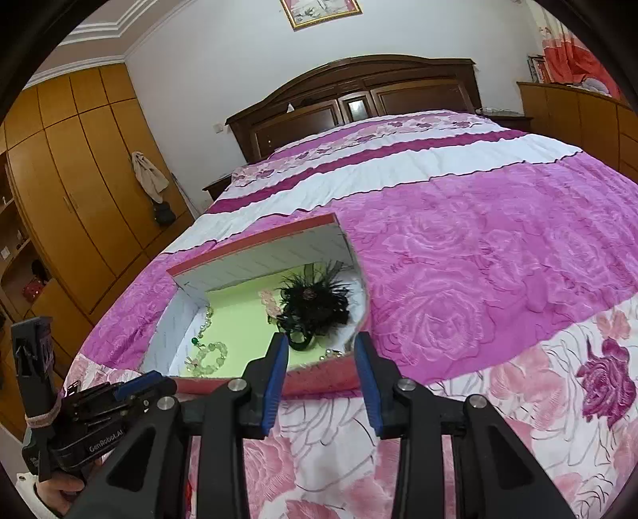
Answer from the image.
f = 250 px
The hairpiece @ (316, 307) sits 23.0 centimetres from the camera.
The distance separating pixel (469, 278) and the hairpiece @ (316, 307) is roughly 15.8 centimetres.
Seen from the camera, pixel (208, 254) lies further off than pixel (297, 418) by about 11.9 centimetres.
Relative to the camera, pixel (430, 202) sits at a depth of 36.5 centimetres.
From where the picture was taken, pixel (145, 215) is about 173.8 centimetres away.
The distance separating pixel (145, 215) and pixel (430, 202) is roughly 226.0 centimetres.
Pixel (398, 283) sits 25.3 centimetres from the camera.
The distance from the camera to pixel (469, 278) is 21.6 centimetres.
